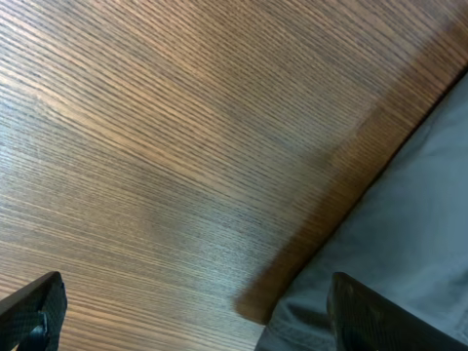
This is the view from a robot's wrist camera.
tcp to the grey cloth near (420, 242) along the approach axis, how far
Tell me briefly. -> The grey cloth near (420, 242): 118 mm.
Is the grey cloth near (420, 242) left or right of the robot hand? Tell me briefly. -> Right, judging by the image.
